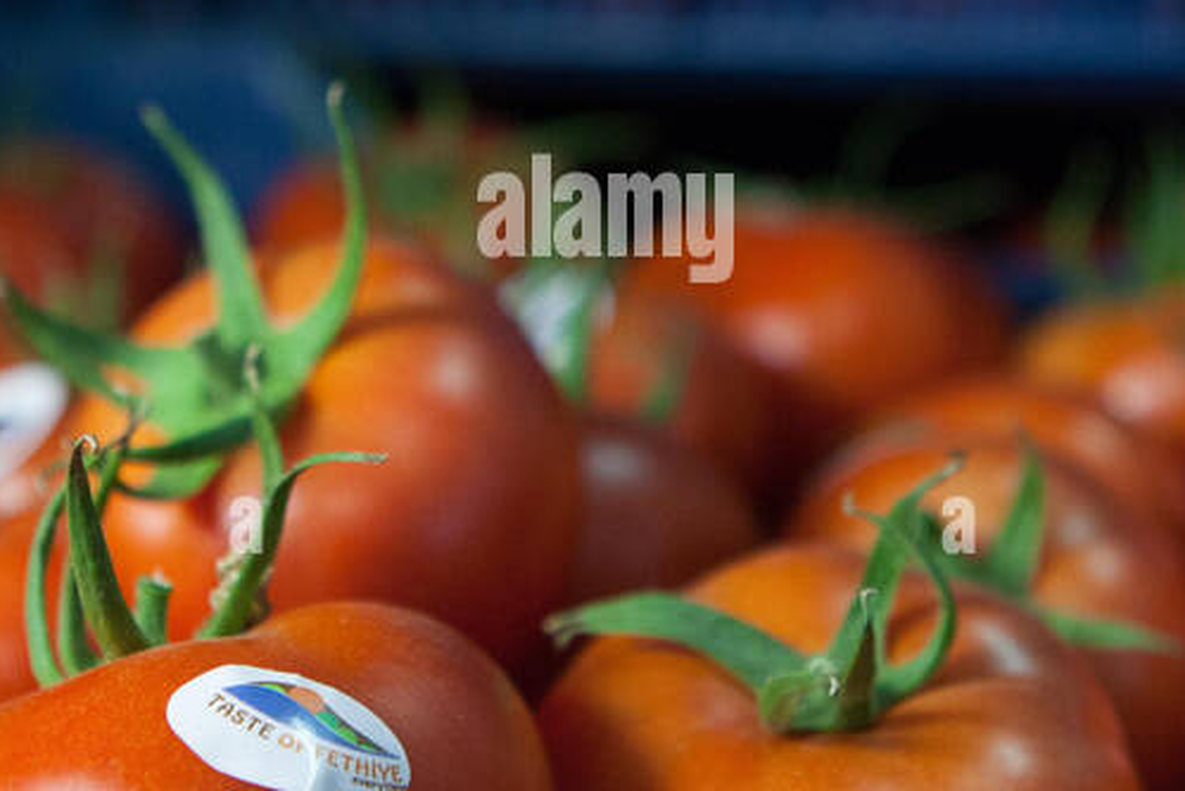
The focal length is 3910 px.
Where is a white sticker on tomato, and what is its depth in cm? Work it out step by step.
Location: (288, 737)
Endpoints: (169, 694), (409, 777)
Span in pixels = √((409 − 169)² + (777 − 694)²) = 254 px
Actual span ≈ 2.6 cm
Distance from the camera = focal length × actual span ÷ span in pixels = 3910 × 2.6 ÷ 254 = 40.0 cm
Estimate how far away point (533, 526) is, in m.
0.475
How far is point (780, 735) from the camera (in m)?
0.439
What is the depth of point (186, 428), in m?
0.460
